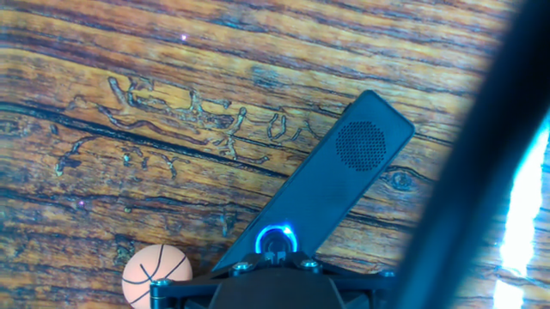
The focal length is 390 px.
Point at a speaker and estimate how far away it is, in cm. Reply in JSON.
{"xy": [312, 202], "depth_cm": 33.9}
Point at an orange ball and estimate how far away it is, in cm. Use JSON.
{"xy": [159, 263], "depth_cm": 33.4}
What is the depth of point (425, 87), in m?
0.40
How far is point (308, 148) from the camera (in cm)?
39.1
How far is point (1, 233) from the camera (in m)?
0.37
